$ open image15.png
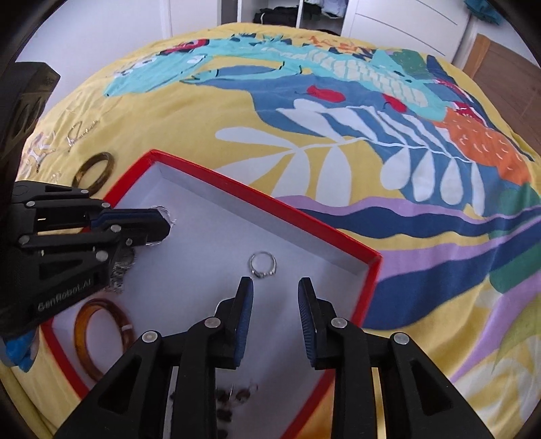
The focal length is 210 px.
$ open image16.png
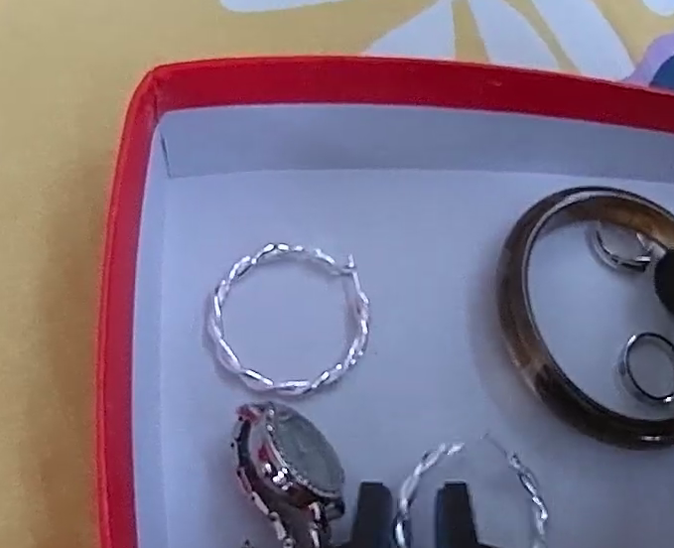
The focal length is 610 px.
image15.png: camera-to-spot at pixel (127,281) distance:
13 centimeters
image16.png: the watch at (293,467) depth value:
12 centimeters
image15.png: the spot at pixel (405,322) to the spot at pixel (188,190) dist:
21 centimeters
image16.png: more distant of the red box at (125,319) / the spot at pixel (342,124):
the spot at pixel (342,124)
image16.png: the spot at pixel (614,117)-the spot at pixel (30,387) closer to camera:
the spot at pixel (30,387)
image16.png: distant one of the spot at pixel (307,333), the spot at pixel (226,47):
the spot at pixel (226,47)
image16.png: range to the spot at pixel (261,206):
16 centimeters
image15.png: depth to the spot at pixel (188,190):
17 centimeters
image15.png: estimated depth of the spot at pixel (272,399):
10 centimeters
